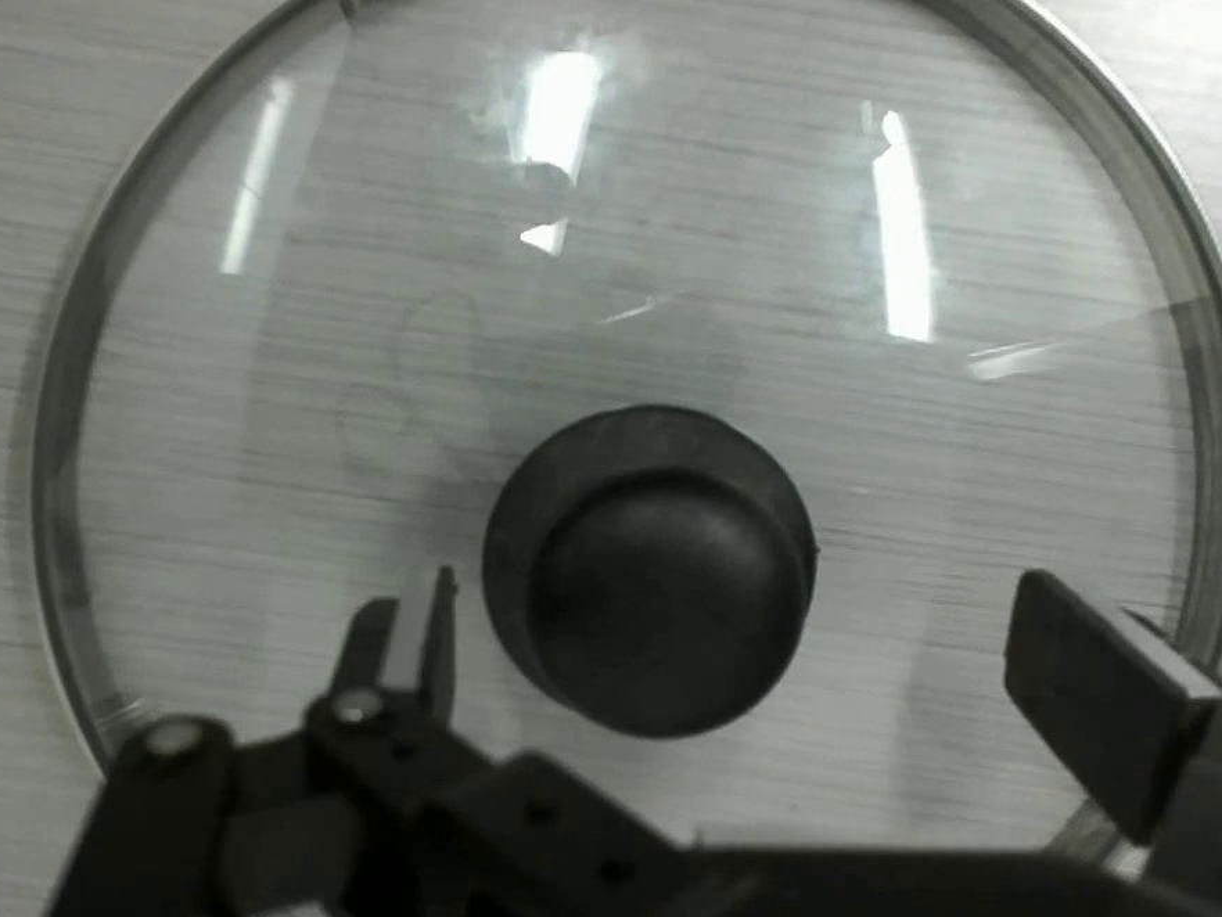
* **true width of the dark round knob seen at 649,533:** 5.6 cm
